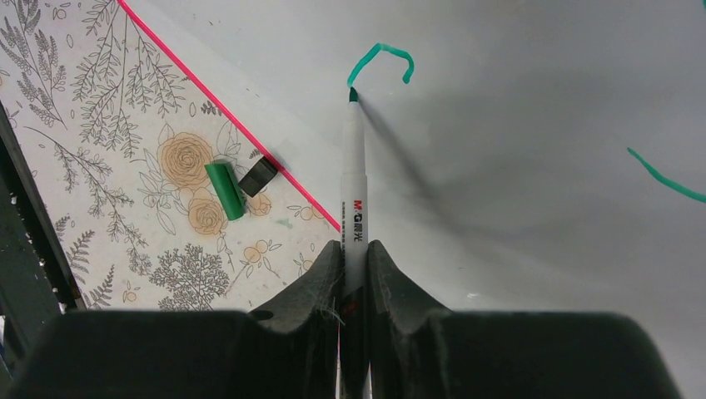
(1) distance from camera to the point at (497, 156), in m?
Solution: It's 0.238 metres away.
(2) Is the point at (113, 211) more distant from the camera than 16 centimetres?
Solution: yes
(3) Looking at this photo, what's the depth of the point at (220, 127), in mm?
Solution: Somewhere near 246 millimetres.
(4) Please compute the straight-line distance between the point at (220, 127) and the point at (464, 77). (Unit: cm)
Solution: Just about 16.5 centimetres.
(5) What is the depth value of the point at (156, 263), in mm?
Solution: Somewhere near 268 millimetres.
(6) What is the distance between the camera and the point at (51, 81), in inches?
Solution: Roughly 9.5 inches.
